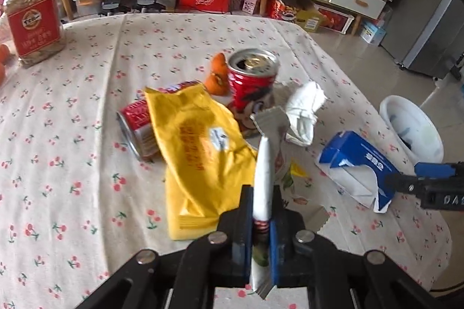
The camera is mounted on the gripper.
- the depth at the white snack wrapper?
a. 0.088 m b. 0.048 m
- a
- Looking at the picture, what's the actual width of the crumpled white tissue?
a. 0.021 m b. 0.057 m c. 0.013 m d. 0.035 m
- d
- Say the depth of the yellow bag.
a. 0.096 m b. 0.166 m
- b
